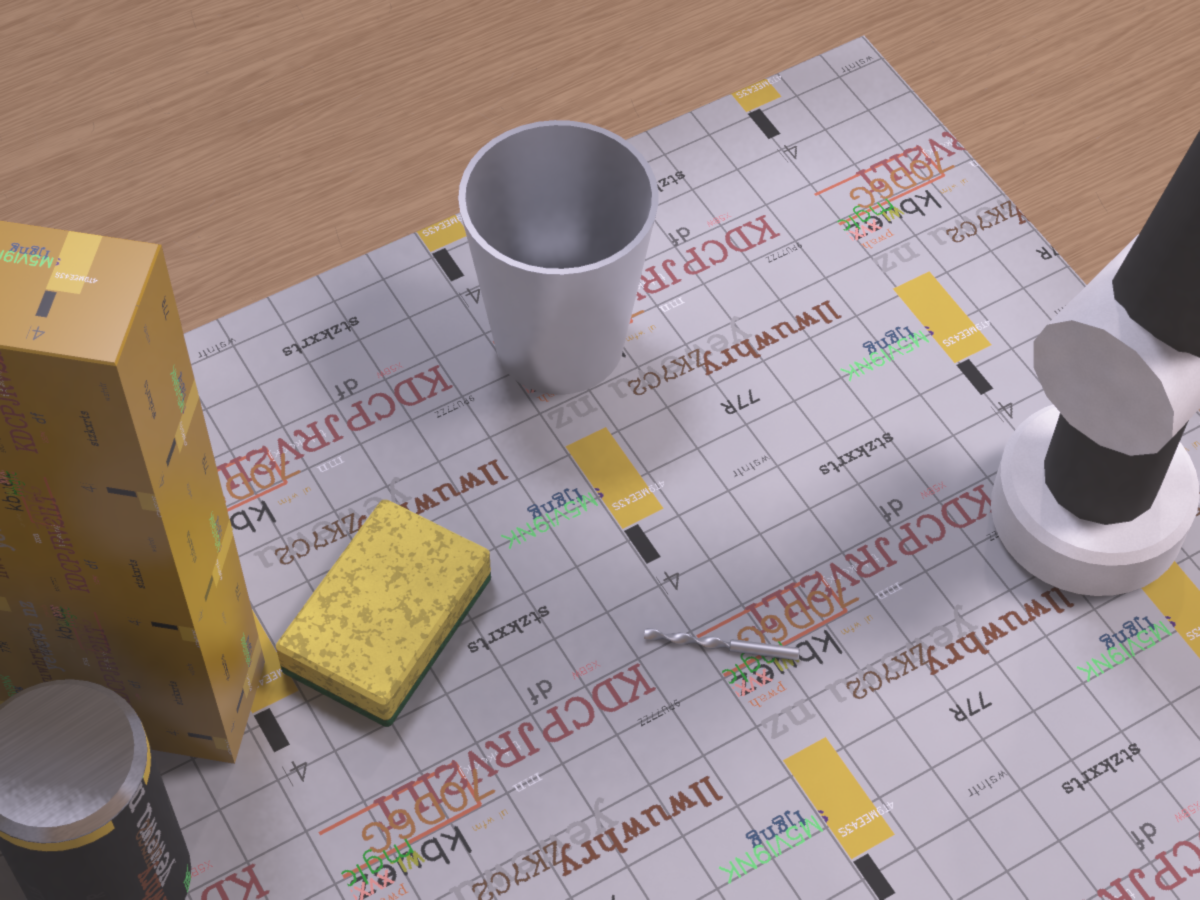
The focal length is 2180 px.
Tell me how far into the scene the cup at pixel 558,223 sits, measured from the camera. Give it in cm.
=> approx. 103.9 cm
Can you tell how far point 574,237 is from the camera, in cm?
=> approx. 104.5 cm
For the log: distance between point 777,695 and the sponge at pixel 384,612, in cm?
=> approx. 17.6 cm
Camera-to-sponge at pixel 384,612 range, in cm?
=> approx. 94.9 cm
